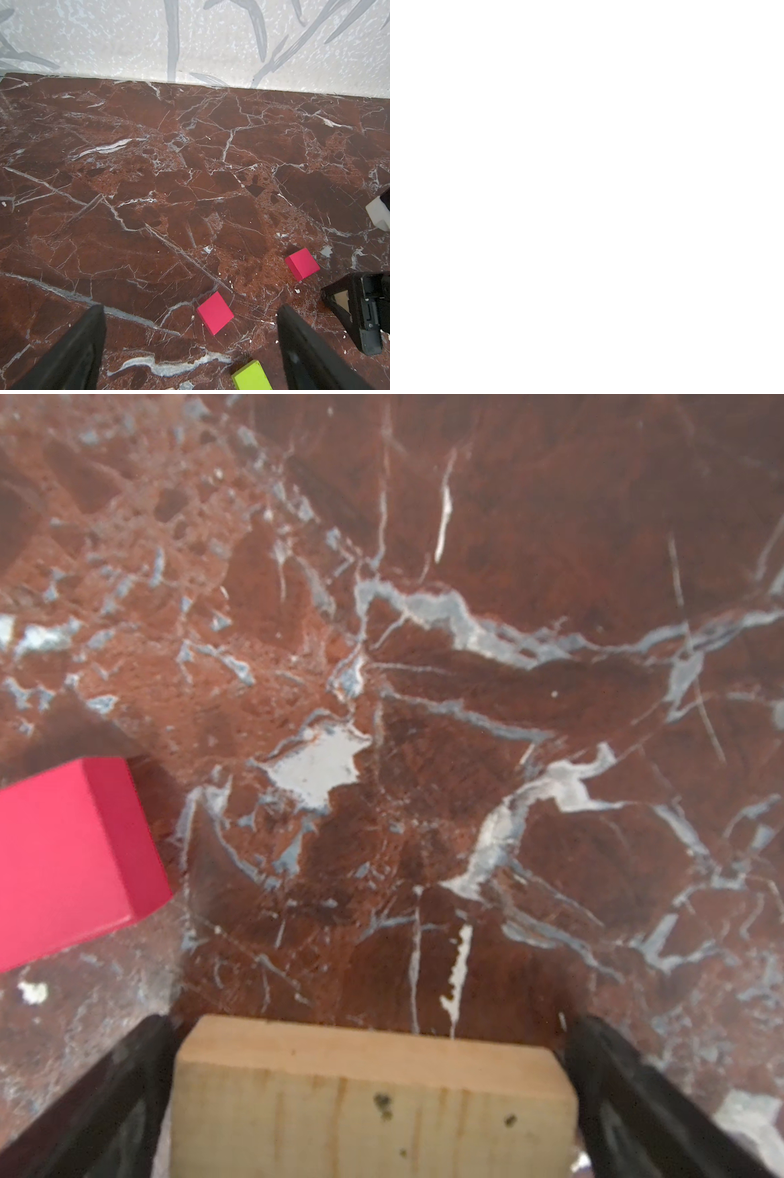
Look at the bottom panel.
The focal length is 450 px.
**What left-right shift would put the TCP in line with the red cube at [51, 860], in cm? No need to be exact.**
Left: 6 cm

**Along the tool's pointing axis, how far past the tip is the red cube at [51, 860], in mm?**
6 mm

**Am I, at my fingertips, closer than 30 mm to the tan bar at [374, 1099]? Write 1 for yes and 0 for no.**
1

